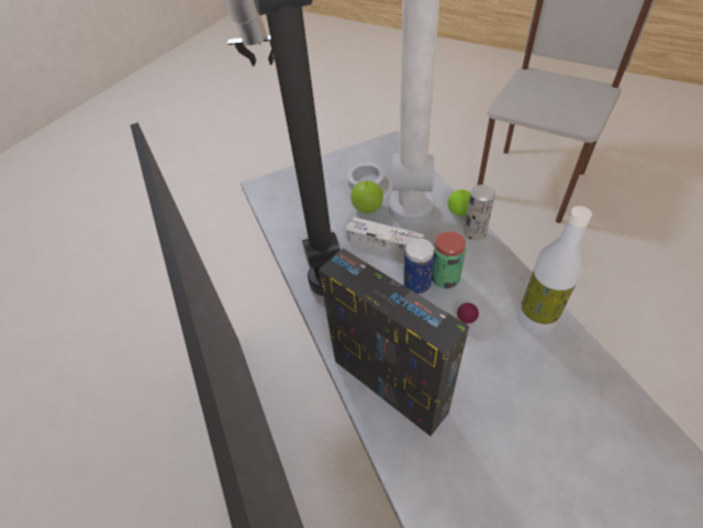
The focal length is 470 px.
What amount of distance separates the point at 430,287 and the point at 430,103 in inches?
15.30

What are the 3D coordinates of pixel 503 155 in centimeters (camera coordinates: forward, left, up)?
(248.5, -79.5, 56.5)

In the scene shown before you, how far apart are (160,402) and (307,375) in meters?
0.539

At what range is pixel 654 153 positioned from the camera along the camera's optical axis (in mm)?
2418

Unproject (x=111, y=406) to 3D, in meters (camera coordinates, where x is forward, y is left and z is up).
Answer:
(1.698, 0.877, -0.520)

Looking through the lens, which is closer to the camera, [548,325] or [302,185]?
[302,185]

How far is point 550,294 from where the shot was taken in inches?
33.64

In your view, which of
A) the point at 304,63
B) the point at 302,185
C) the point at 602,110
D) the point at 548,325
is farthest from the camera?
the point at 602,110

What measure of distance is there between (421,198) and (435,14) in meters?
0.415

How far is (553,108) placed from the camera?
6.343 ft

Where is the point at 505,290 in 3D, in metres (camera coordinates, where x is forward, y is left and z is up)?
(1.030, -0.334, -0.059)

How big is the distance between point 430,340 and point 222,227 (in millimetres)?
1818

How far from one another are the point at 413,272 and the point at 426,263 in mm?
36

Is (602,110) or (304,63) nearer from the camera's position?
(304,63)

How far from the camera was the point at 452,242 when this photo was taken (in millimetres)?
966

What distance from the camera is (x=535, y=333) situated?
3.129ft

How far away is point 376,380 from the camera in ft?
2.775

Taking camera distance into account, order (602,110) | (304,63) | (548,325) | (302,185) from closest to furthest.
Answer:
1. (304,63)
2. (302,185)
3. (548,325)
4. (602,110)

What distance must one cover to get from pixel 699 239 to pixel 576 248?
65.64 inches

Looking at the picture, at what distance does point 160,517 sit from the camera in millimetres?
1448

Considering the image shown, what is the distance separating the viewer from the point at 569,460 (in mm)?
798

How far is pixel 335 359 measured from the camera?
3.048ft
